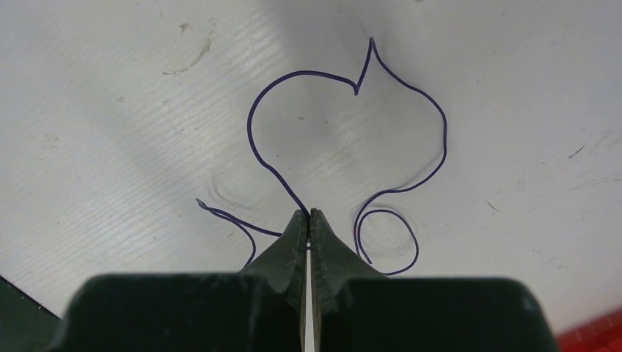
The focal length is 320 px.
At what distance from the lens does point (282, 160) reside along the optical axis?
215 millimetres

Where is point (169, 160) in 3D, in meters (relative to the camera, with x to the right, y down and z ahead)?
(-0.095, -0.012, 0.210)

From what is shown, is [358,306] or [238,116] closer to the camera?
[358,306]

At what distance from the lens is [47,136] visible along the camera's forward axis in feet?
0.651

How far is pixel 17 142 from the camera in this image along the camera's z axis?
0.653 ft

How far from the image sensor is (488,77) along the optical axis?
201 millimetres

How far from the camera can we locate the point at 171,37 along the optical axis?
0.590ft

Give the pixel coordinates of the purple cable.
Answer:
[357,86]

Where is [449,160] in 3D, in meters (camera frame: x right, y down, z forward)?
(0.099, -0.013, 0.222)

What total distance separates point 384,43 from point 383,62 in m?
0.011

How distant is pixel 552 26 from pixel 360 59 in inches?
4.71

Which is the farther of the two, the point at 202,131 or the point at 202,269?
the point at 202,269

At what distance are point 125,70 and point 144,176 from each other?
0.069m

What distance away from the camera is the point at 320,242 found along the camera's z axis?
101mm

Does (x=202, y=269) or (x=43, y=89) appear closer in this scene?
(x=43, y=89)

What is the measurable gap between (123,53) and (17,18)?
0.055 metres

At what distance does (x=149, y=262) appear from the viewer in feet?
0.796

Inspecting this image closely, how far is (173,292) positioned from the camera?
3.1 centimetres
